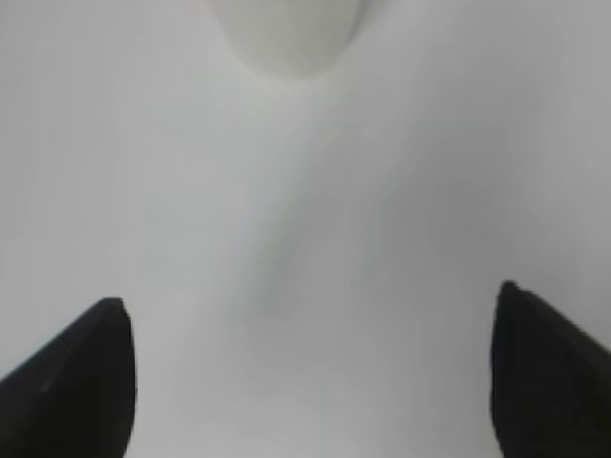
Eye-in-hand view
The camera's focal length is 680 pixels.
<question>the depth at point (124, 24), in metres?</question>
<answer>0.297 metres</answer>
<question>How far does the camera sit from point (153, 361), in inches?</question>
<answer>10.2 inches</answer>
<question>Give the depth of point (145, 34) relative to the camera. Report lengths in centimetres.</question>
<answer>29.6 centimetres</answer>
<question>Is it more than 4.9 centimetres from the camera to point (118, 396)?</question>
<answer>yep</answer>
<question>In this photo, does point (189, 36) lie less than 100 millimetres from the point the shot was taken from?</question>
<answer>nope</answer>
